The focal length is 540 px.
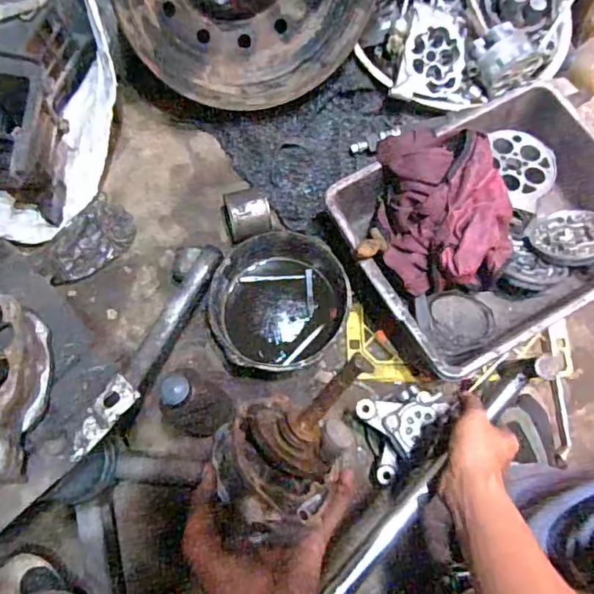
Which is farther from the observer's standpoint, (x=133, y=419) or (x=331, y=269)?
(x=331, y=269)

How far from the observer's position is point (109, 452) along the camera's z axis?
0.65m

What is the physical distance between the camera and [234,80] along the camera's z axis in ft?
2.73

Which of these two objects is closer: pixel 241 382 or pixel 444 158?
pixel 444 158

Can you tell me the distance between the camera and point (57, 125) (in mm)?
784

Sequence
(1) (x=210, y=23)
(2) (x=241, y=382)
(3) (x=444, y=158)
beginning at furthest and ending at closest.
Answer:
1. (1) (x=210, y=23)
2. (2) (x=241, y=382)
3. (3) (x=444, y=158)

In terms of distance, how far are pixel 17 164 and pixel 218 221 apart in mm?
297

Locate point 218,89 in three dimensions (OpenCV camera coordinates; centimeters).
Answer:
(-11.9, -31.4, 81.9)

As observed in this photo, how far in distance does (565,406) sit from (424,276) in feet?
0.90

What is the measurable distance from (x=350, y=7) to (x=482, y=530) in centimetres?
72.2

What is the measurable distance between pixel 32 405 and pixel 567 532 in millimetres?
479

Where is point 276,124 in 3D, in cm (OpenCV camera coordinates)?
(-3.4, -28.1, 88.2)

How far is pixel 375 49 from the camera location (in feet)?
2.89

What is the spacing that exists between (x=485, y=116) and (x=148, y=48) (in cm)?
48.8

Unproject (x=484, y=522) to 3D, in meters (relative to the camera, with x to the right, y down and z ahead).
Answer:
(0.158, 0.190, 0.457)

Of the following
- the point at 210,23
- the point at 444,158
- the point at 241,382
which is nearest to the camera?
the point at 444,158

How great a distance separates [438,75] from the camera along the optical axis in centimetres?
86.9

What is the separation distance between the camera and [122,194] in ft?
2.84

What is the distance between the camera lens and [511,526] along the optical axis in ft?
1.48

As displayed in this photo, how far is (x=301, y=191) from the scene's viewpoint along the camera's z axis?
863mm

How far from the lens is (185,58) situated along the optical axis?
826 mm

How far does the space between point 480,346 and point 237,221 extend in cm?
39.3
